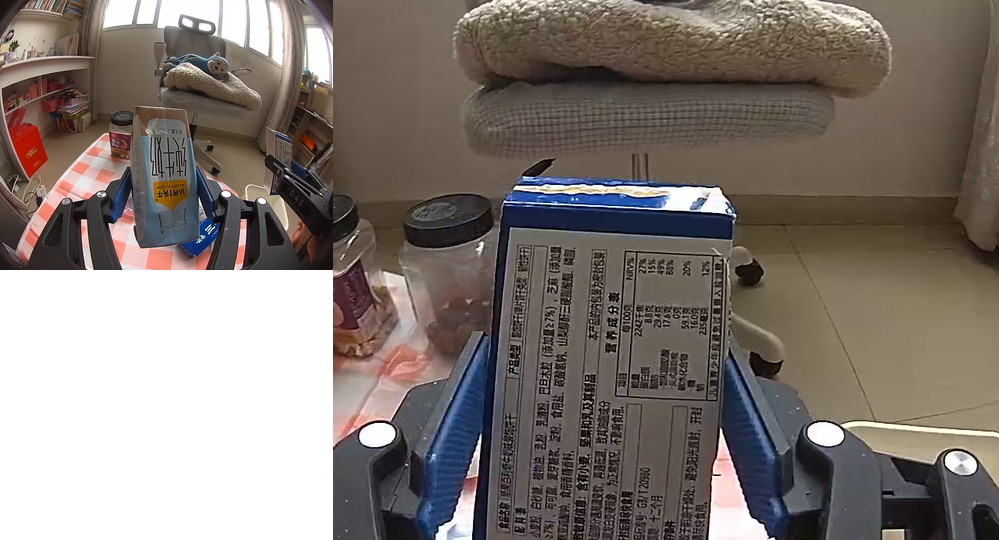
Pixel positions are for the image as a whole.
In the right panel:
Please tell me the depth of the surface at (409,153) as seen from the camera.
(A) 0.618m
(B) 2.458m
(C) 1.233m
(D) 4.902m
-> C
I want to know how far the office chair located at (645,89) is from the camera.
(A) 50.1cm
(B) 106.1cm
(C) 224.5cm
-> A
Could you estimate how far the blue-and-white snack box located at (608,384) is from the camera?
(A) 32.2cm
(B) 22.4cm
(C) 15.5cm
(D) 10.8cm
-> D
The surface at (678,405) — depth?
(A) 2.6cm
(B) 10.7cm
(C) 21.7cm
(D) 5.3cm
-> B
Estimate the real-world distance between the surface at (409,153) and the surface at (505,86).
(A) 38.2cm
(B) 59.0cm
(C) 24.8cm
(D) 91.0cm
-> D
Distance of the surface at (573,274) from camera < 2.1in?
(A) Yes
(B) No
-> B
